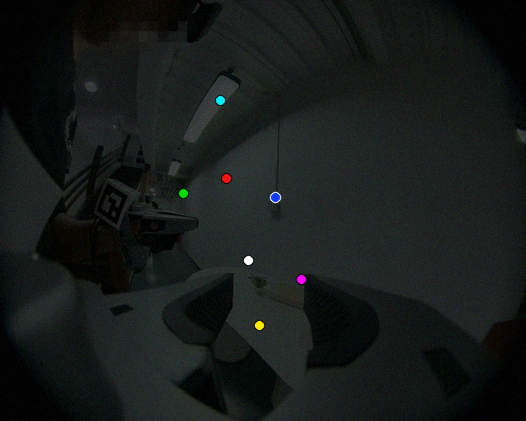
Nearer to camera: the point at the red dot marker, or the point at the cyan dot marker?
The point at the cyan dot marker.
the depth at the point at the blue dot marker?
99 centimeters.
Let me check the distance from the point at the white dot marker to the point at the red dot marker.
111 centimeters.
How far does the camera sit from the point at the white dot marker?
117 centimeters.
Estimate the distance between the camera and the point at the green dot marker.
385 centimeters.
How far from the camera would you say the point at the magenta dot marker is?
76 centimeters.
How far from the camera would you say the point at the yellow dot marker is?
44 centimeters.
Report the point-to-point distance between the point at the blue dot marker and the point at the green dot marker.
410 centimeters.
